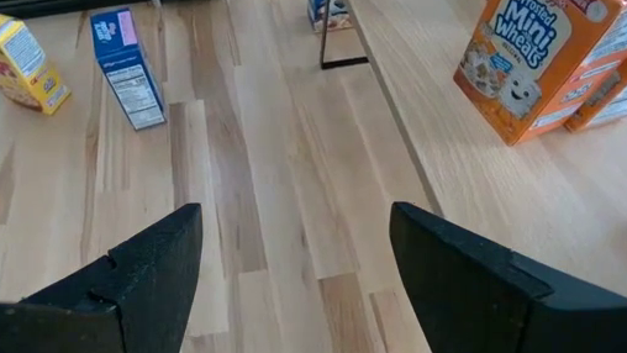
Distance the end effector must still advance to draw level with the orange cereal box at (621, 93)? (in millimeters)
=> 149
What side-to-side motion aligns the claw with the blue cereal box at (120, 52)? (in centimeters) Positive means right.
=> -15.2
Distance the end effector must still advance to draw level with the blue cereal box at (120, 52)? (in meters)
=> 0.306
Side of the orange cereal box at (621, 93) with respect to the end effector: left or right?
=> right
